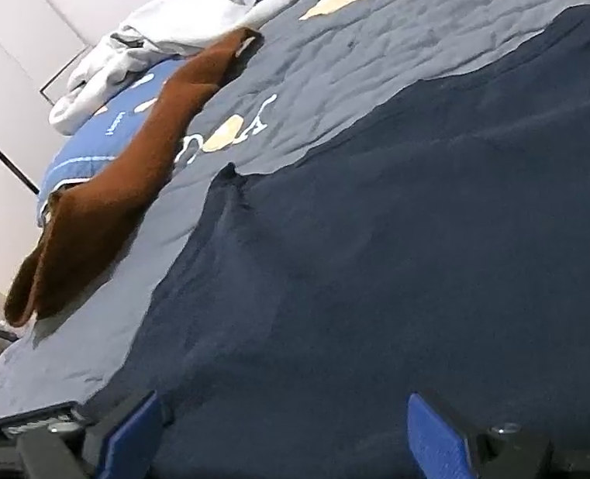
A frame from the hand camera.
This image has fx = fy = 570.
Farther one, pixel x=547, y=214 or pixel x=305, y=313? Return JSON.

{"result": "pixel x=305, y=313"}

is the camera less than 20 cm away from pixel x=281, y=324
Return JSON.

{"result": false}

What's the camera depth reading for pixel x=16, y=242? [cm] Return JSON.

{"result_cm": 188.6}

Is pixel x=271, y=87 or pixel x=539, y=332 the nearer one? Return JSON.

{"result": "pixel x=539, y=332"}

